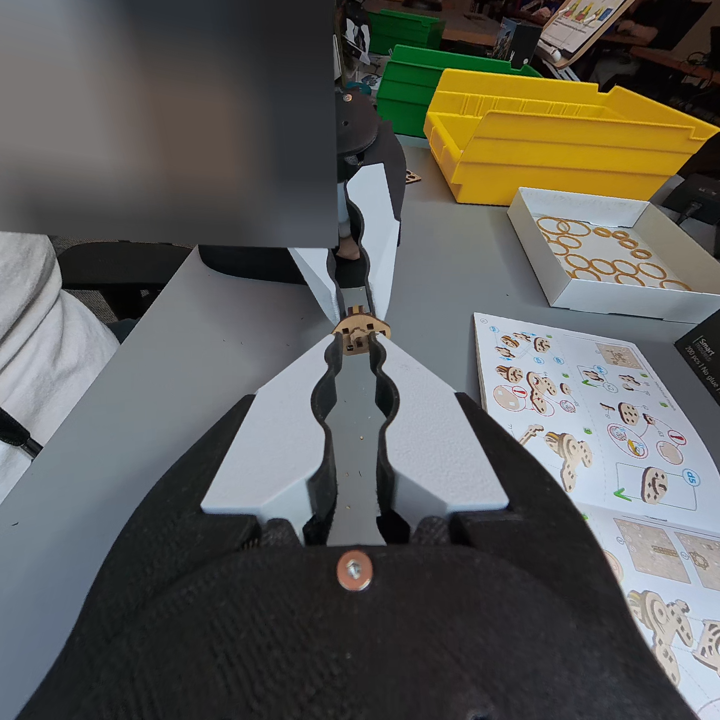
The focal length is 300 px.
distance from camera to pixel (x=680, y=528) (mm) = 174
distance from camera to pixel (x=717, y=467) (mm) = 200
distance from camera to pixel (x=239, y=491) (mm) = 67
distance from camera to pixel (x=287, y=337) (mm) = 242
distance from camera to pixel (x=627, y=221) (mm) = 395
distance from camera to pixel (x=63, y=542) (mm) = 149
